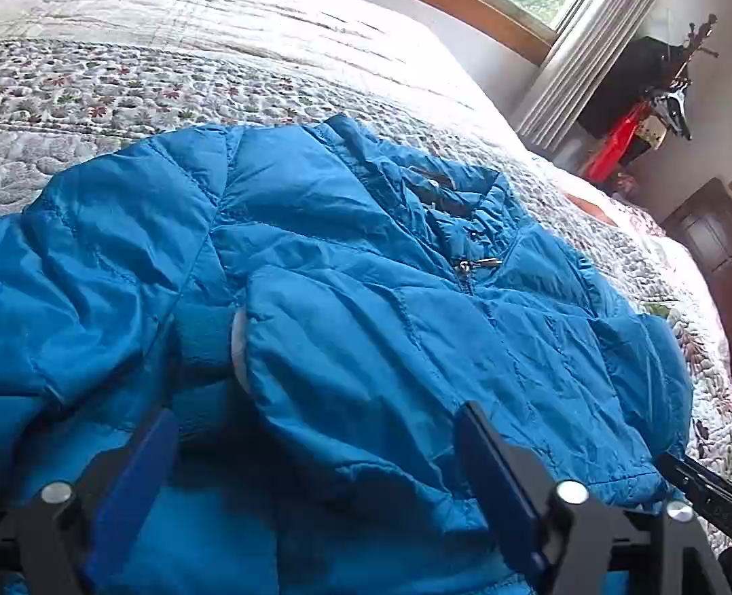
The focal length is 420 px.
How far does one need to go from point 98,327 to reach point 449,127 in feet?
1.517

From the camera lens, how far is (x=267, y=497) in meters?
0.137

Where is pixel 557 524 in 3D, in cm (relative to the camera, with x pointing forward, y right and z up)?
(6.8, 4.0, -4.4)

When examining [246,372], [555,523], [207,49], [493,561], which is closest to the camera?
[555,523]

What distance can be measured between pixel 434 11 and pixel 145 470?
1.940 meters

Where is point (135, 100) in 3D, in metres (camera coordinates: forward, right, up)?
(0.261, -0.173, 0.155)

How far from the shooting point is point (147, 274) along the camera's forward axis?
0.166 meters

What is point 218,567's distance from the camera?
11.3 cm

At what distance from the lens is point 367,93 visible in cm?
44.1

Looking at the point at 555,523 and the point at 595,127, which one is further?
the point at 595,127

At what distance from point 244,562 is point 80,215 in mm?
165

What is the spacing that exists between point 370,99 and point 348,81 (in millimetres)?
54

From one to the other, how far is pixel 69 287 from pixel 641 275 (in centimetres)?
71.4

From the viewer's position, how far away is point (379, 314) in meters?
0.171

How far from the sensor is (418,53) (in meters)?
0.681

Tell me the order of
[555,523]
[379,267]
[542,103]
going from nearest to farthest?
1. [555,523]
2. [379,267]
3. [542,103]

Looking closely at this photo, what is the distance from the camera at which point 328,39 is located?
526 mm

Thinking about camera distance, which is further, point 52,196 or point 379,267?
point 379,267

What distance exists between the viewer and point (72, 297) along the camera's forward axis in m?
0.137

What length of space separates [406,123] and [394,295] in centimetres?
28.7

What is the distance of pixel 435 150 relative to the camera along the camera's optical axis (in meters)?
0.395

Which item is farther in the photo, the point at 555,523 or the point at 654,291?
the point at 654,291

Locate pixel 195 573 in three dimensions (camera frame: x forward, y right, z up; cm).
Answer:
(10.7, -5.4, -9.2)
